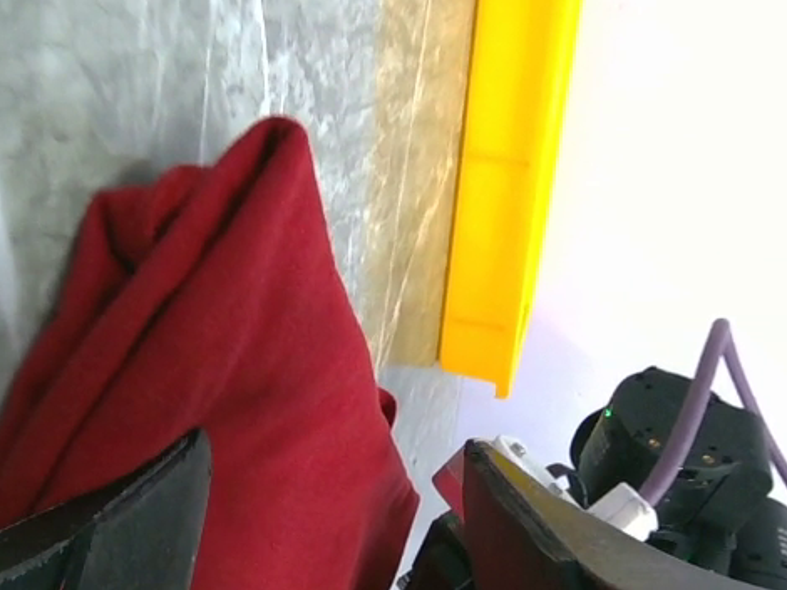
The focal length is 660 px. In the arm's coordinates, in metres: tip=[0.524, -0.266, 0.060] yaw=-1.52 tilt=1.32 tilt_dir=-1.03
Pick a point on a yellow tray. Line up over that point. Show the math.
Yellow tray: pixel (526, 4)
Where the gripper would land: (228, 433)
Gap right in the image ≈ 0.372 m
Gap up in the image ≈ 0.128 m
Image right, in the arm's axes = (cos(yaw), sin(yaw)) = (cos(-1.52), sin(-1.52)) = (0.051, -0.999)
Image up, in the arm's axes = (-sin(yaw), cos(yaw)) = (0.999, 0.051)
Move = gap right × image right + gap up × image up = 0.372 × (0.051, -0.999) + 0.128 × (0.999, 0.051) = (0.147, -0.365) m
New position = tip + move = (0.524, -0.266) + (0.147, -0.365) = (0.671, -0.631) m
Length of the move = √(0.147² + (-0.365)²) = 0.393 m
Lined up already (within 0.02 m)? 0.393 ≥ 0.02, so no
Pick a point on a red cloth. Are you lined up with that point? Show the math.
Red cloth: pixel (203, 314)
Where the gripper would land: (228, 433)
Gap right in the image ≈ -0.019 m
Gap up in the image ≈ 0.036 m
Image right, in the arm's axes = (cos(yaw), sin(yaw)) = (cos(-1.52), sin(-1.52)) = (0.051, -0.999)
Image up, in the arm's axes = (-sin(yaw), cos(yaw)) = (0.999, 0.051)
Move = gap right × image right + gap up × image up = -0.019 × (0.051, -0.999) + 0.036 × (0.999, 0.051) = (0.035, 0.021) m
New position = tip + move = (0.524, -0.266) + (0.035, 0.021) = (0.559, -0.245) m
Length of the move = √(0.035² + 0.021²) = 0.041 m
Lined up (within 0.02 m)? 0.041 ≥ 0.02, so no
